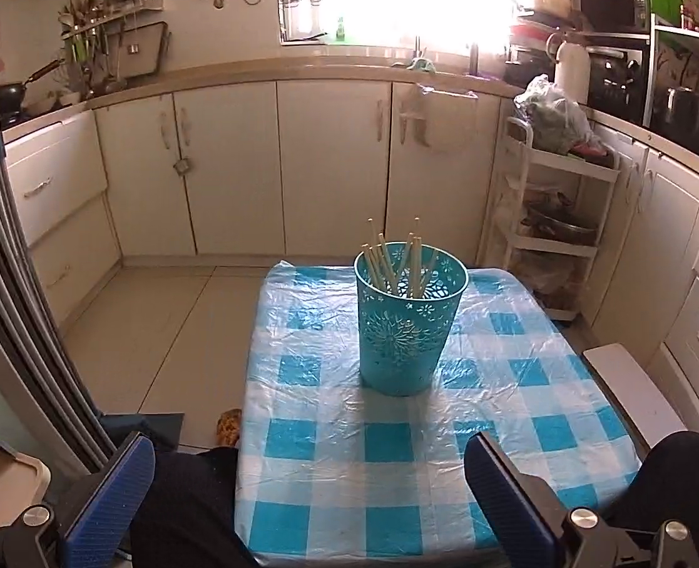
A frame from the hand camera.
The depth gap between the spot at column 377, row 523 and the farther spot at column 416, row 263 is 162 millimeters.
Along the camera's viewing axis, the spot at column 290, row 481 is 360 millimeters out.
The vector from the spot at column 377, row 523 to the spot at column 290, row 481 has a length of 102 millimeters.
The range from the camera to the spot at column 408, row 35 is 1521 millimeters.
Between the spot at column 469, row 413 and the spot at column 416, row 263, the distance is 203 millimeters.
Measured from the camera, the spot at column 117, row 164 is 1249 millimeters away.
